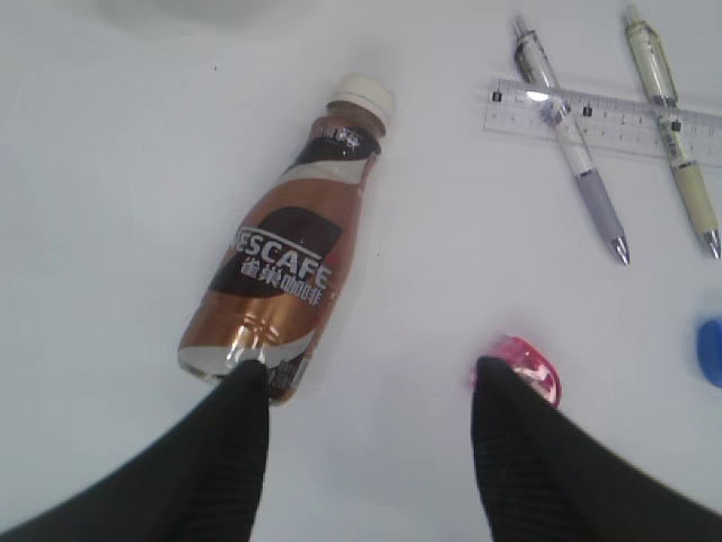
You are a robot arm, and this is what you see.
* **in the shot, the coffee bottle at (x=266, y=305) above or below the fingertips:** above
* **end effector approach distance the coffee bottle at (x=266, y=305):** 4.4 inches
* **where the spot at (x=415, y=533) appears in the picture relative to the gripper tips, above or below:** below
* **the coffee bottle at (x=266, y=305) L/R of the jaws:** left
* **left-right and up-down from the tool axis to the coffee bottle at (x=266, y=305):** left by 1.7 inches; down by 1.3 inches
